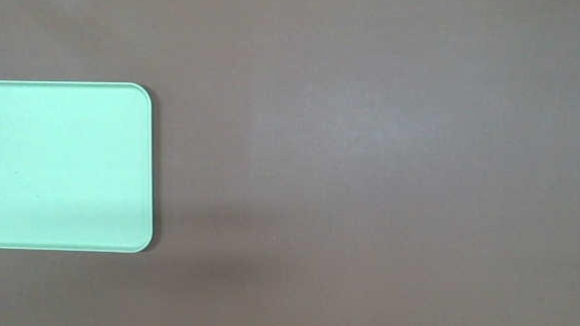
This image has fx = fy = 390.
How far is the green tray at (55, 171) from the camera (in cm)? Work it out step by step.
Physical size ≈ 26.7 cm
Edge pixels: (55, 82), (55, 249)
Size in pixels = 249 - 82 = 167 px
Depth = focal length · physical size / size in pixels = 390 · 26.7 / 167 = 62.4 cm
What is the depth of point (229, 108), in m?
0.599
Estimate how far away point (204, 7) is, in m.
0.584
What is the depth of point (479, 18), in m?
0.570
